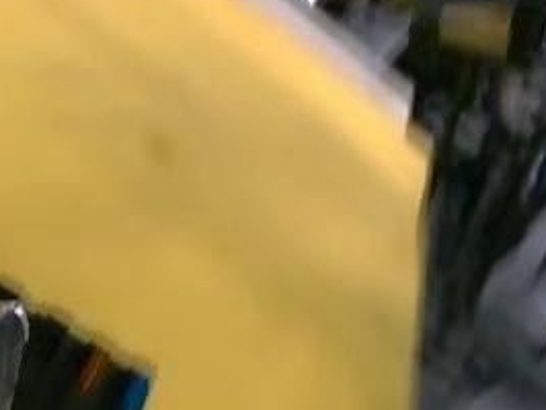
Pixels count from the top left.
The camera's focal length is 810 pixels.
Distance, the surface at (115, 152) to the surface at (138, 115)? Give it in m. Somewhere around 0.047 m.
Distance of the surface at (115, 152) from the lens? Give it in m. I'd say 0.378 m.
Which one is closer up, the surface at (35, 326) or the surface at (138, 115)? The surface at (35, 326) sits closer.
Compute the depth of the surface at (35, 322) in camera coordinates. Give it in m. It's 0.223 m away.
